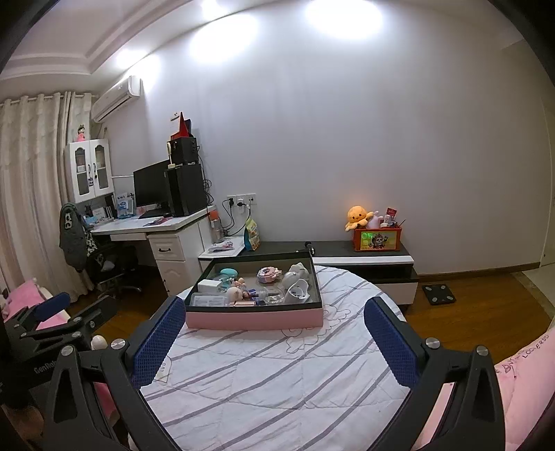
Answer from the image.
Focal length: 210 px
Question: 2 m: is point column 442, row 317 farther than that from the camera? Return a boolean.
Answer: false

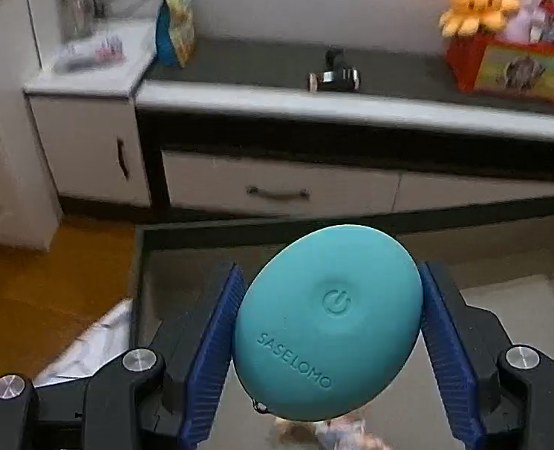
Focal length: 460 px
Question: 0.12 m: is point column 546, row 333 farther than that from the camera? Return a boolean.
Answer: true

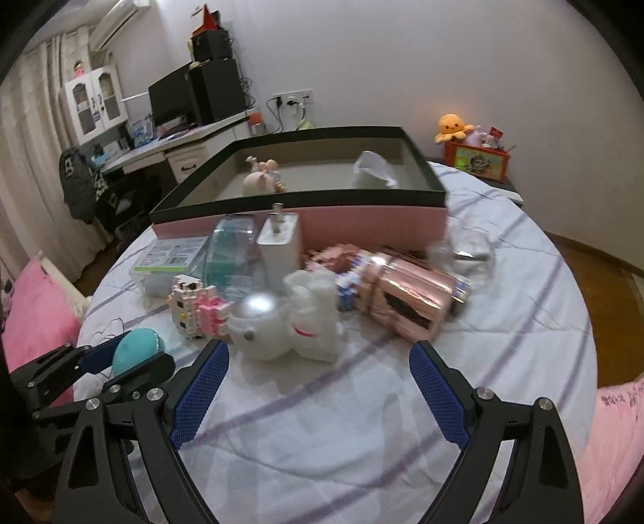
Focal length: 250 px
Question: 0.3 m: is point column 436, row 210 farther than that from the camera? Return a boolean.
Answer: false

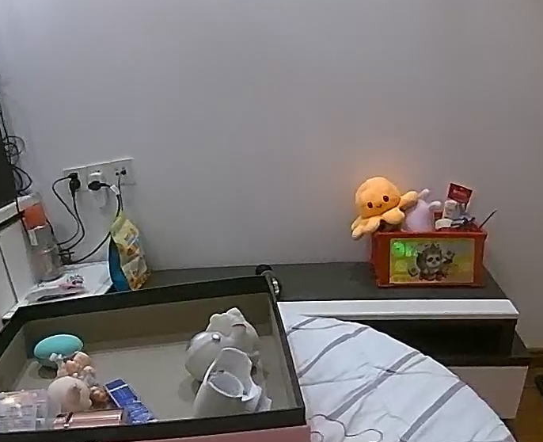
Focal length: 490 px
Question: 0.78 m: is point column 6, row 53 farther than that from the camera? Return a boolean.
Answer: true

